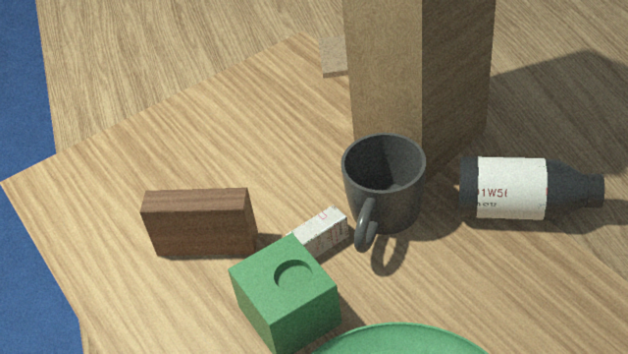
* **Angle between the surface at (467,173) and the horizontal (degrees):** 17
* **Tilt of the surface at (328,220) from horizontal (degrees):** 1
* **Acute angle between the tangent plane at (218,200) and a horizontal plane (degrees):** 0
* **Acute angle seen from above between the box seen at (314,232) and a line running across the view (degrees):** 36
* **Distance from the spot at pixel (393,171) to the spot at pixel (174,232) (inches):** 8.2
